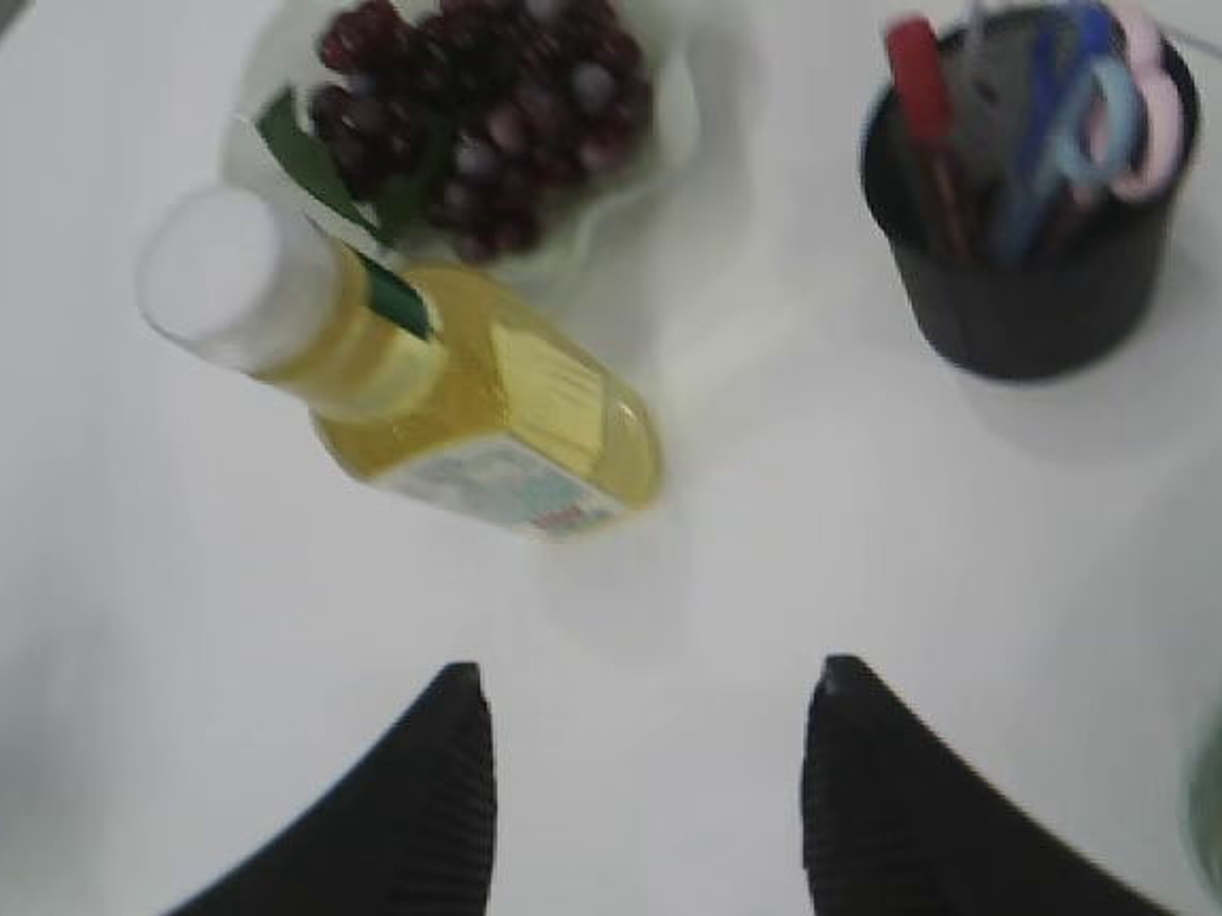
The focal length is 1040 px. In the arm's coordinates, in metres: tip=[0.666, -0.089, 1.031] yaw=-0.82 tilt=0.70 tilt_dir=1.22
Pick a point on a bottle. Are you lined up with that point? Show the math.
Bottle: pixel (447, 398)
Where the gripper would land if lowered vertically: (893, 673)
Offset right in the picture ~ -0.099 m
Offset up in the picture ~ 0.073 m
Picture right, in the arm's axes = (cos(yaw), sin(yaw)) = (cos(-0.82), sin(-0.82)) = (0.682, -0.731)
Picture up, in the arm's axes = (-sin(yaw), cos(yaw)) = (0.731, 0.682)
Move = offset right * picture right + offset up * picture up = -0.099 * (0.682, -0.731) + 0.073 * (0.731, 0.682) = (-0.014, 0.122) m
New position = tip + move = (0.666, -0.089) + (-0.014, 0.122) = (0.652, 0.033) m
Length of the move = sqrt((-0.014)**2 + 0.122**2) = 0.123 m
Lined up (within 0.02 m)? 0.123 >= 0.02, so no
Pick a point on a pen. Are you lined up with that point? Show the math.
Pen: pixel (910, 41)
Where the gripper would land if lowered vertically: (893, 673)
Offset right in the picture ~ 0.025 m
Offset up in the picture ~ 0.160 m
Picture right, in the arm's axes = (cos(yaw), sin(yaw)) = (cos(-0.82), sin(-0.82)) = (0.682, -0.731)
Picture up, in the arm's axes = (-sin(yaw), cos(yaw)) = (0.731, 0.682)
Move = offset right * picture right + offset up * picture up = 0.025 * (0.682, -0.731) + 0.160 * (0.731, 0.682) = (0.134, 0.091) m
New position = tip + move = (0.666, -0.089) + (0.134, 0.091) = (0.800, 0.002) m
Length of the move = sqrt(0.134**2 + 0.091**2) = 0.162 m
Lined up (within 0.02 m)? 0.162 >= 0.02, so no
